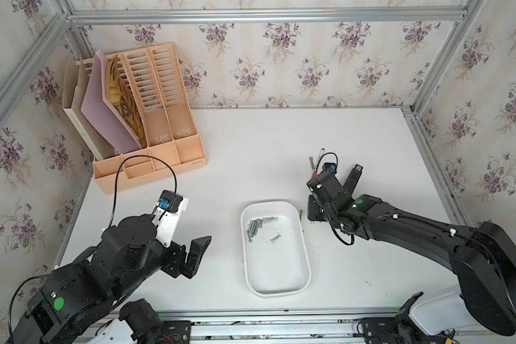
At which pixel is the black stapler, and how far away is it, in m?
(350, 184), 0.988 m
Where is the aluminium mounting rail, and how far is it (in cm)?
(247, 338), 75.8 cm
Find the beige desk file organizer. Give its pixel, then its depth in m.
(149, 85), 1.112 m
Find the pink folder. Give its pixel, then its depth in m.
(92, 103), 0.839 m
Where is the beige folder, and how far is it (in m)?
(77, 74), 0.886 m
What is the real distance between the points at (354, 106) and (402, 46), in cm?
27.9
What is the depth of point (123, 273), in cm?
46.1
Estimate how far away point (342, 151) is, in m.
1.108
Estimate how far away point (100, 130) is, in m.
0.887
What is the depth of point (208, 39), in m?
1.065
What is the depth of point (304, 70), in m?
1.160
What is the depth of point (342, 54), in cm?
110.9
